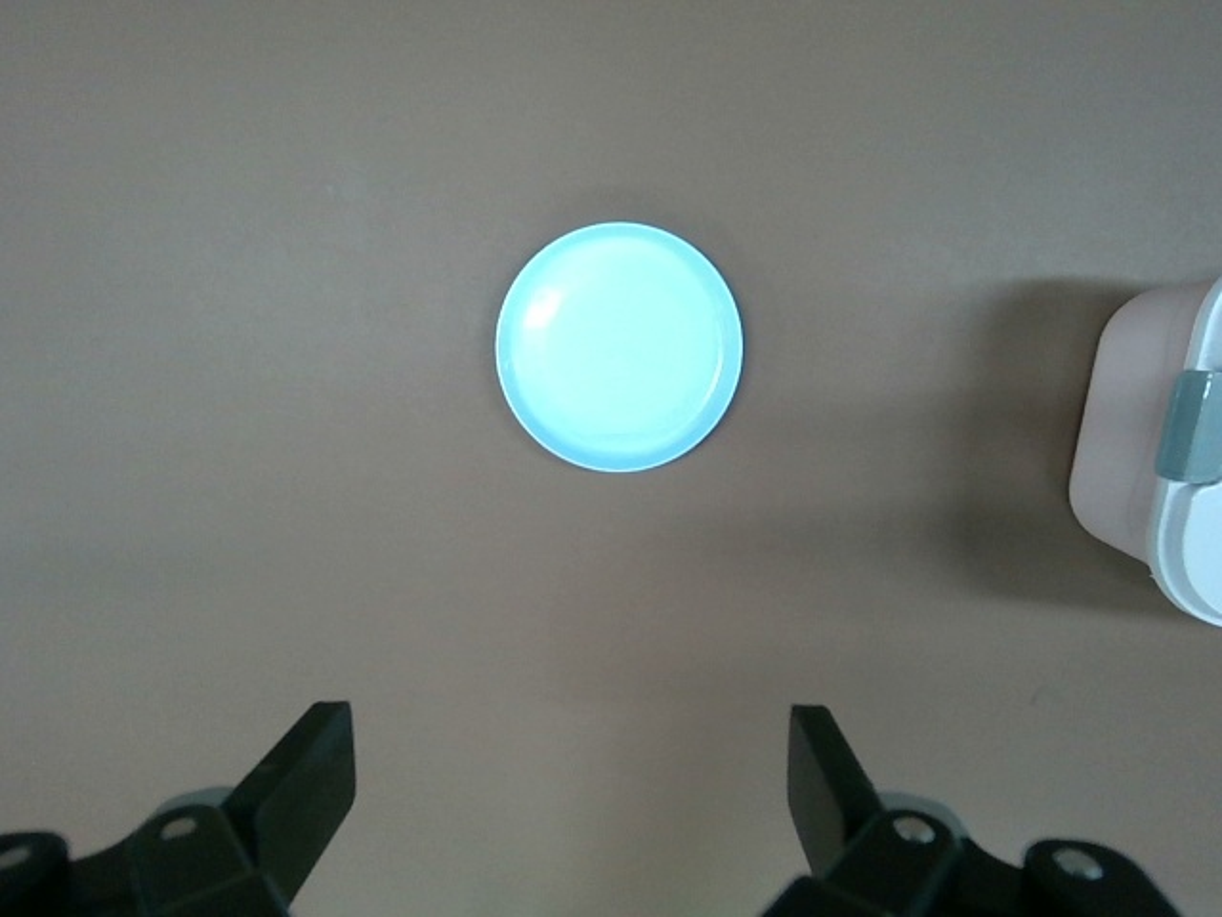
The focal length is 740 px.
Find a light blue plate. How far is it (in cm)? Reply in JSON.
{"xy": [617, 329], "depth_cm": 56.8}
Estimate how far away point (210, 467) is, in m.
0.593
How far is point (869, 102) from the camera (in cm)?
54.4
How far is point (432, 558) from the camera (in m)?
0.603
